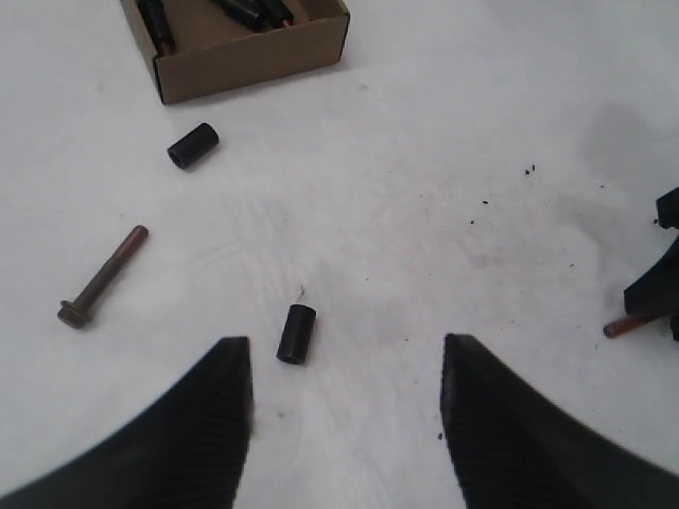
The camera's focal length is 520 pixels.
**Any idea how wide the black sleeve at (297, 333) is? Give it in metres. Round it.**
0.02 metres

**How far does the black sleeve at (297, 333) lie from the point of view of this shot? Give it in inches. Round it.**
12 inches

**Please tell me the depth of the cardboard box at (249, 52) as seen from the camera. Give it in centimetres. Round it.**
38 centimetres

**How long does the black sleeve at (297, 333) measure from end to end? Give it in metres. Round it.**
0.04 metres

